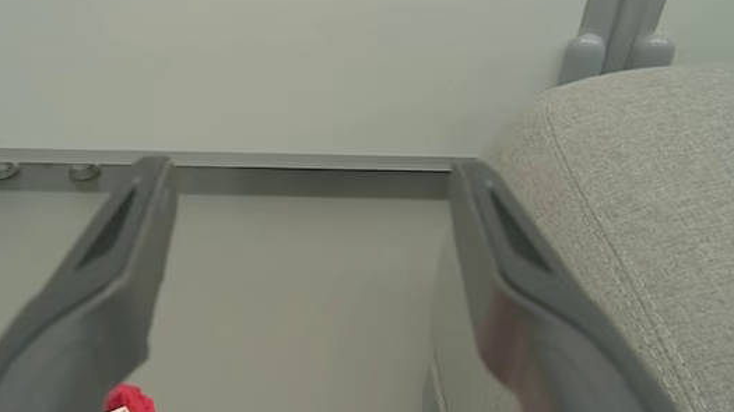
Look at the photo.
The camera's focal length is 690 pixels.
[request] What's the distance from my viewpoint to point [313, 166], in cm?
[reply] About 78.8 cm.
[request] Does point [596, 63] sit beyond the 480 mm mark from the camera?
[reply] Yes.
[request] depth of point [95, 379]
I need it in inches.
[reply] About 3.1 in.
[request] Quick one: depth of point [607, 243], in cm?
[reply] About 33.6 cm.
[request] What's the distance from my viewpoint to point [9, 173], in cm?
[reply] About 82.3 cm.
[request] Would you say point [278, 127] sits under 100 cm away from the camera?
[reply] Yes.
